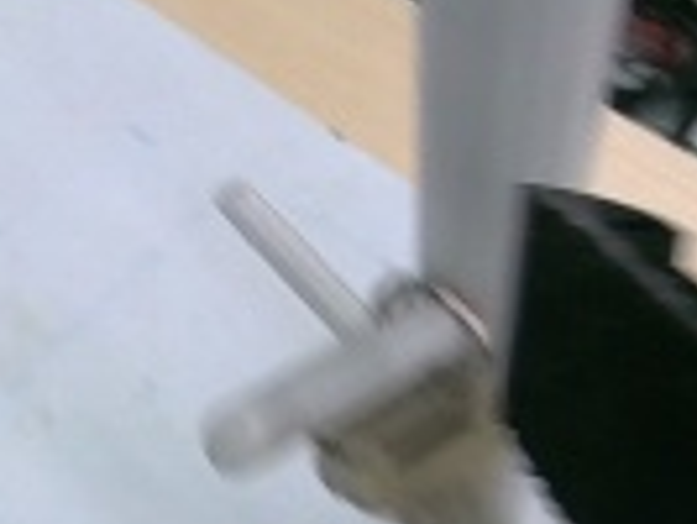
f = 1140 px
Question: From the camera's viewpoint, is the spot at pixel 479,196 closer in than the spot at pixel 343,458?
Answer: Yes.

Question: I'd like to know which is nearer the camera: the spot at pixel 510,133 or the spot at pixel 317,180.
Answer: The spot at pixel 510,133.

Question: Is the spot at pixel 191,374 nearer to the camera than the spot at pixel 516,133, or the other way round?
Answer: The spot at pixel 516,133.

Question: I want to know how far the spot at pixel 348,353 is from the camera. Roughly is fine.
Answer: 14 centimeters.

